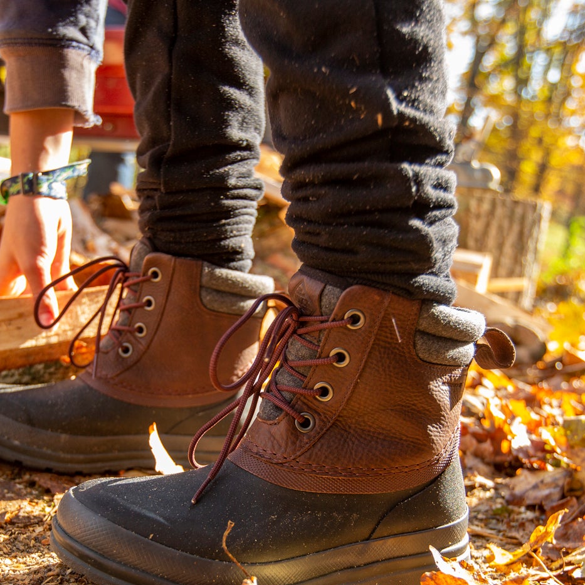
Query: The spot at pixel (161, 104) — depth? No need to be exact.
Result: 23 in
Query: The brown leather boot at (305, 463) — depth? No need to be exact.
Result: 18 in
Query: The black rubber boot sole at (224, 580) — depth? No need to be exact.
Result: 17 in
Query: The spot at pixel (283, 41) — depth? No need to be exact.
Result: 17 in
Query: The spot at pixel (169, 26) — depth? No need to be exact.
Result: 23 in
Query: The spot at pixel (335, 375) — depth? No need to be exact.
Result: 18 in
